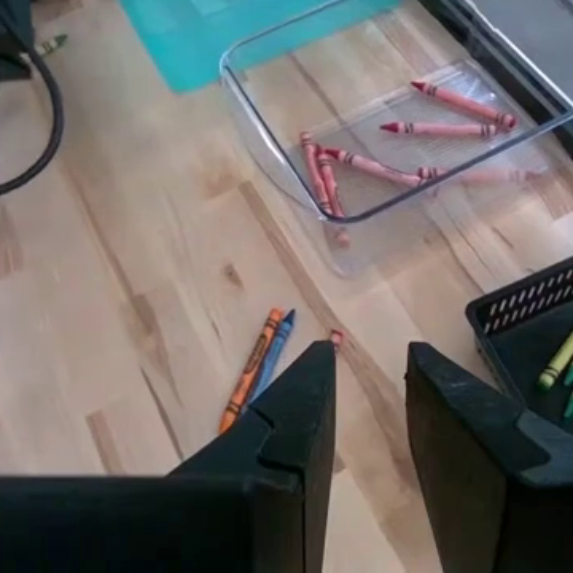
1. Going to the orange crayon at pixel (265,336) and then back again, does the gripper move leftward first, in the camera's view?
yes
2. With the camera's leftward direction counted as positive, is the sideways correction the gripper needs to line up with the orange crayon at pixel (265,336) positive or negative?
positive
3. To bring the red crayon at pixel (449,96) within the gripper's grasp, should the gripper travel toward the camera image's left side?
no
